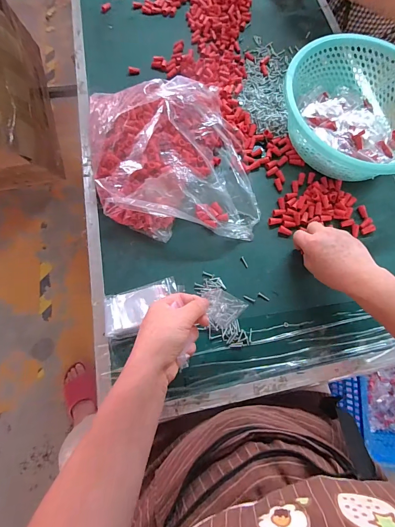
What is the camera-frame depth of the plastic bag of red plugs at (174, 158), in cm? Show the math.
Edges: (92, 173), (246, 174)
Physical span across the view ≈ 26.4 cm
Span in pixels = √((246 − 92)² + (174 − 173)²) = 154 px
Focal length ≈ 300 px
Depth = focal length × physical span / span in pixels = 300 × 26.4 / 154 = 51.4 cm
